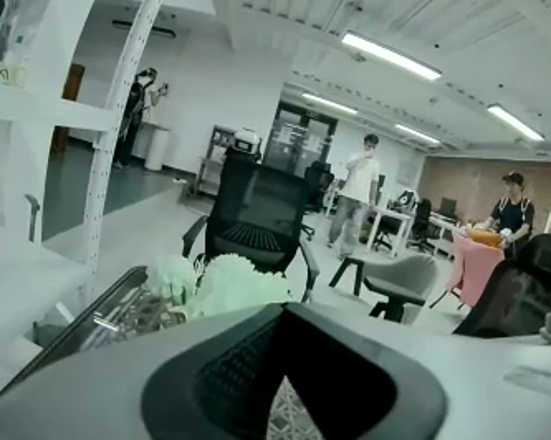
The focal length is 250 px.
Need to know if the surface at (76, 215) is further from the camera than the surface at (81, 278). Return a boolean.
true

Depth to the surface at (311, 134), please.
4.07m

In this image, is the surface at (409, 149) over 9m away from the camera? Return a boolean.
false

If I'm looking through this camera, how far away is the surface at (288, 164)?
4.15m

